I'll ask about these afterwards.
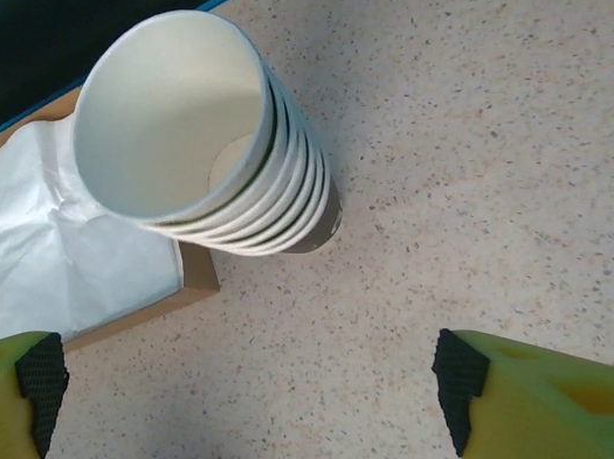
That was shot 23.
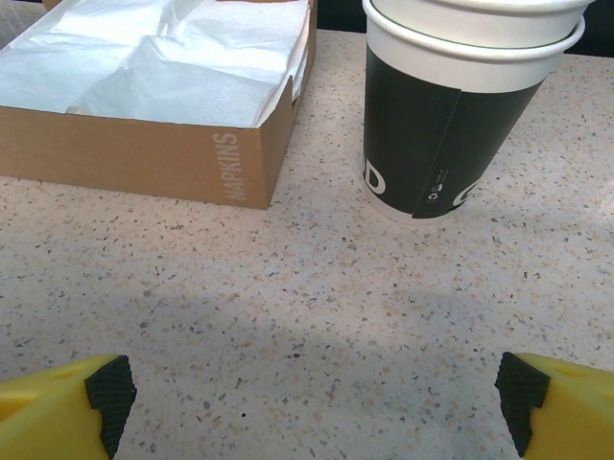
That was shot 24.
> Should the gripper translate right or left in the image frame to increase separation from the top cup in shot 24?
Left
